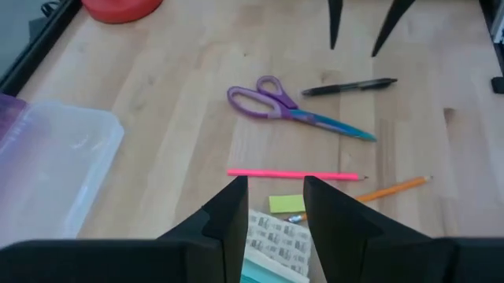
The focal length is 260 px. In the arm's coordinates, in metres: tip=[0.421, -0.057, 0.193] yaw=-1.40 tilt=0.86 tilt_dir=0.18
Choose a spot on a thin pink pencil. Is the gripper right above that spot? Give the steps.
Thin pink pencil: pixel (345, 178)
Going straight down, the gripper lands at: (266, 243)
Gap right in the picture ~ 0.098 m
Gap up in the picture ~ 0.078 m
Picture right, in the arm's axes = (cos(yaw), sin(yaw)) = (cos(-1.40), sin(-1.40)) = (0.170, -0.985)
Picture up, in the arm's axes = (-sin(yaw), cos(yaw)) = (0.985, 0.170)
Move = gap right * picture right + gap up * picture up = 0.098 * (0.170, -0.985) + 0.078 * (0.985, 0.170) = (0.093, -0.083) m
Target = tip + move = (0.421, -0.057) + (0.093, -0.083) = (0.514, -0.140) m
Length of the move = sqrt(0.093**2 + (-0.083)**2) = 0.125 m
Lined up (within 0.02 m)? 0.125 >= 0.02, so no
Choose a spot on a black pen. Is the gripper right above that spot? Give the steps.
Black pen: pixel (379, 83)
Going straight down, the gripper lands at: (266, 243)
Gap right in the picture ~ 0.169 m
Gap up in the picture ~ 0.219 m
Picture right, in the arm's axes = (cos(yaw), sin(yaw)) = (cos(-1.40), sin(-1.40)) = (0.170, -0.985)
Picture up, in the arm's axes = (-sin(yaw), cos(yaw)) = (0.985, 0.170)
Move = gap right * picture right + gap up * picture up = 0.169 * (0.170, -0.985) + 0.219 * (0.985, 0.170) = (0.244, -0.129) m
Target = tip + move = (0.421, -0.057) + (0.244, -0.129) = (0.665, -0.186) m
Length of the move = sqrt(0.244**2 + (-0.129)**2) = 0.276 m
Lined up (within 0.02 m)? 0.276 >= 0.02, so no
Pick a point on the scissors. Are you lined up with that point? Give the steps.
Scissors: pixel (286, 110)
Going straight down, the gripper lands at: (266, 243)
Gap right in the picture ~ 0.031 m
Gap up in the picture ~ 0.173 m
Picture right, in the arm's axes = (cos(yaw), sin(yaw)) = (cos(-1.40), sin(-1.40)) = (0.170, -0.985)
Picture up, in the arm's axes = (-sin(yaw), cos(yaw)) = (0.985, 0.170)
Move = gap right * picture right + gap up * picture up = 0.031 * (0.170, -0.985) + 0.173 * (0.985, 0.170) = (0.176, -0.001) m
Target = tip + move = (0.421, -0.057) + (0.176, -0.001) = (0.597, -0.058) m
Length of the move = sqrt(0.176**2 + (-0.001)**2) = 0.176 m
Lined up (within 0.02 m)? 0.176 >= 0.02, so no
